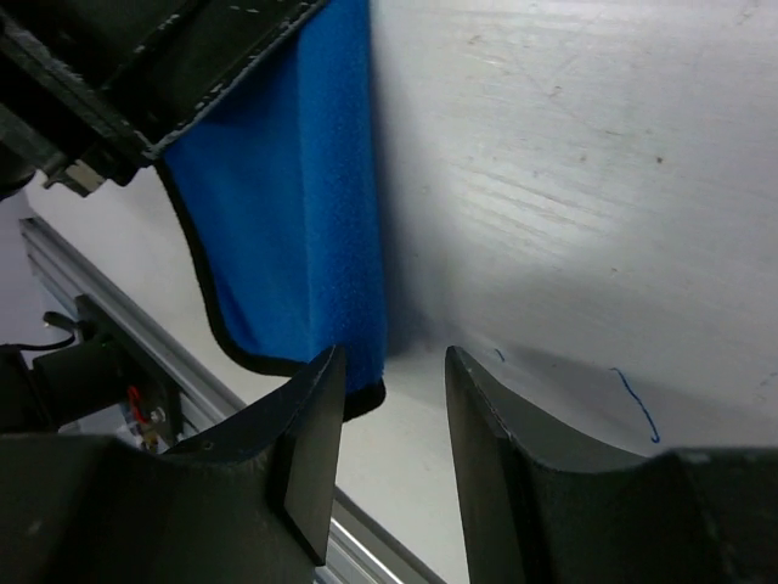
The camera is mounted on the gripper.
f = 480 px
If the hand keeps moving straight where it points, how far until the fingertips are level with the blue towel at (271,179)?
81 mm

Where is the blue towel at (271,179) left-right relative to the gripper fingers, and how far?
51 mm to the left

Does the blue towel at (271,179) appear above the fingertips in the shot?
yes

